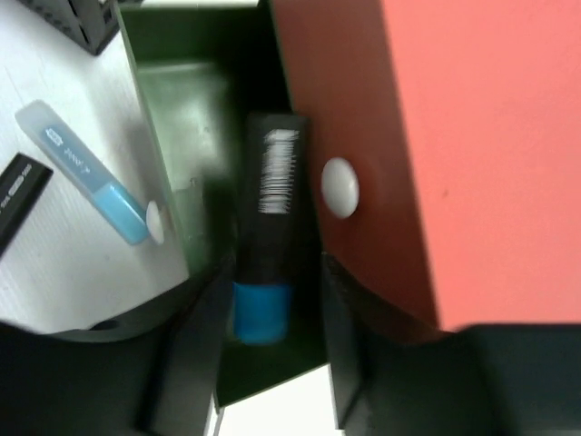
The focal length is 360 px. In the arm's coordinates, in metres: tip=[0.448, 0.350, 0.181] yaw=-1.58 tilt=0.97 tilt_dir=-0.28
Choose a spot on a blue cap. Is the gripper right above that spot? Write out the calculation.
Blue cap: pixel (260, 304)
Where the gripper would land: (275, 262)
Gap right in the image: about -0.006 m
Gap up in the image: about -0.017 m
Image right, in the arm's axes = (cos(yaw), sin(yaw)) = (cos(-1.58), sin(-1.58)) = (-0.009, -1.000)
Image up, in the arm's axes = (-sin(yaw), cos(yaw)) = (1.000, -0.009)
Move = gap right * image right + gap up * image up = -0.006 * (-0.009, -1.000) + (-0.017) * (1.000, -0.009) = (-0.017, 0.006) m
Goal = tip + move = (0.448, 0.350) + (-0.017, 0.006) = (0.431, 0.356) m
Length of the move = sqrt((-0.017)^2 + 0.006^2) = 0.018 m
Lined up (within 0.02 m)? 0.018 < 0.02, so yes
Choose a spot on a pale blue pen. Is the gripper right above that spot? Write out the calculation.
Pale blue pen: pixel (39, 122)
Where the gripper would land: (275, 262)
Gap right in the image: about -0.123 m
Gap up in the image: about 0.087 m
Image right, in the arm's axes = (cos(yaw), sin(yaw)) = (cos(-1.58), sin(-1.58)) = (-0.009, -1.000)
Image up, in the arm's axes = (-sin(yaw), cos(yaw)) = (1.000, -0.009)
Move = gap right * image right + gap up * image up = -0.123 * (-0.009, -1.000) + 0.087 * (1.000, -0.009) = (0.088, 0.122) m
Goal = tip + move = (0.448, 0.350) + (0.088, 0.122) = (0.536, 0.472) m
Length of the move = sqrt(0.088^2 + 0.122^2) = 0.150 m
Lined up (within 0.02 m)? 0.150 >= 0.02, so no
